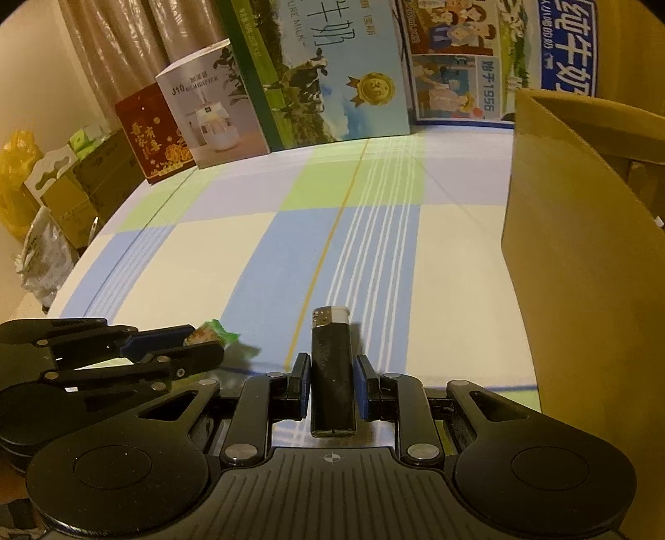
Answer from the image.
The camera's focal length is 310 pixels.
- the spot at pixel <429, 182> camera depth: 29.9 cm
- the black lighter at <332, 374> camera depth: 14.1 cm
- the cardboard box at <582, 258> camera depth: 9.5 cm
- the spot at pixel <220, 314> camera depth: 24.6 cm
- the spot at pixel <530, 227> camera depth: 15.3 cm
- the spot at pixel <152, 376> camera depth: 12.8 cm
